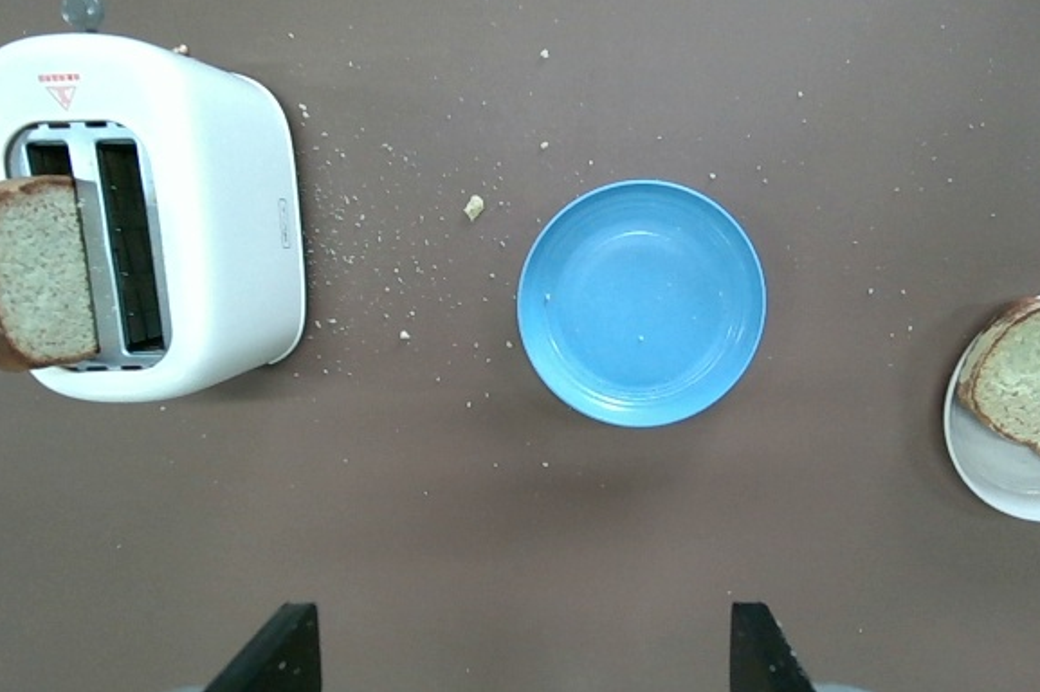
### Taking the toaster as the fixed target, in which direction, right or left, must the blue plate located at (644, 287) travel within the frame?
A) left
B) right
A) left

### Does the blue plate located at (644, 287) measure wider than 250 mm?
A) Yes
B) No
B) No

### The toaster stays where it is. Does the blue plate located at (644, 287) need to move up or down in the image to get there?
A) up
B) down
A) up

